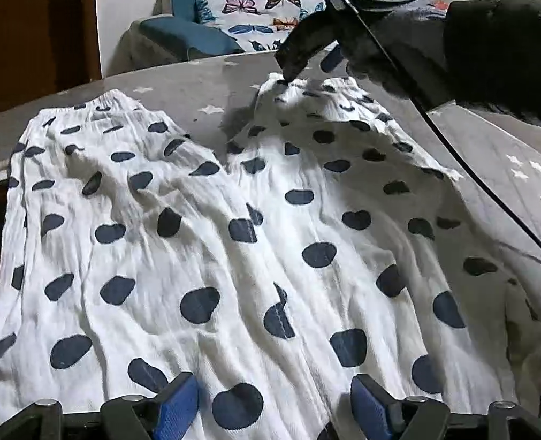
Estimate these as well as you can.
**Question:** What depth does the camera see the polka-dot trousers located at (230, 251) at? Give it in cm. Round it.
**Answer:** 22 centimetres

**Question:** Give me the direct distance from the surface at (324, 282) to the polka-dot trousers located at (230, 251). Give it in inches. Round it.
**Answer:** 2 inches

